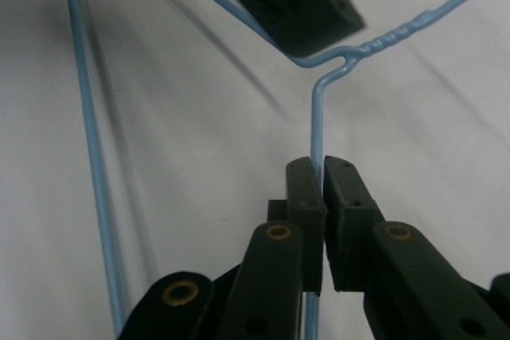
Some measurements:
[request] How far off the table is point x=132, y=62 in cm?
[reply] 0.0
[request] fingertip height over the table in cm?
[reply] 3.1
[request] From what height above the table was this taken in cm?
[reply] 13.9
